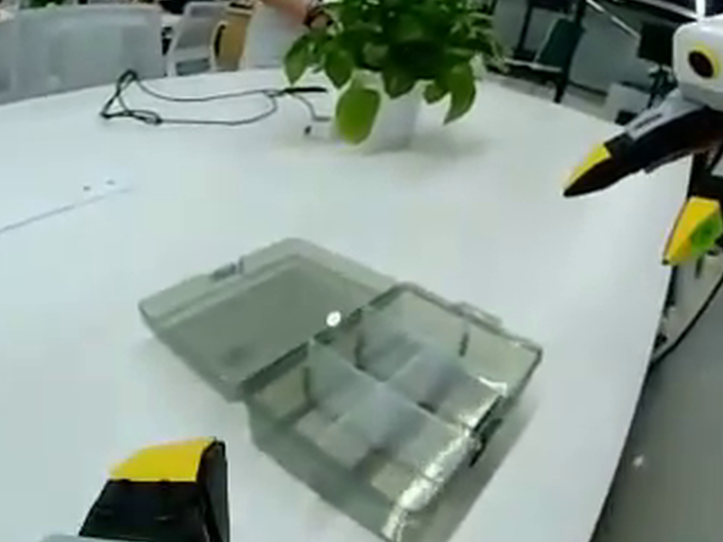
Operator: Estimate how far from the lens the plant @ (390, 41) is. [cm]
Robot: 66.7 cm
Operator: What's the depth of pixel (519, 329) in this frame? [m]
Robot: 0.397 m
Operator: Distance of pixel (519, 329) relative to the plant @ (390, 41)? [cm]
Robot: 49.4 cm
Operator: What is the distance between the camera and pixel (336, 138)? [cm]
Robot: 81.0 cm
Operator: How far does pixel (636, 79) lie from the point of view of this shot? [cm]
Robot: 434.4 cm
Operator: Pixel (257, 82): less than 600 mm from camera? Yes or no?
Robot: No
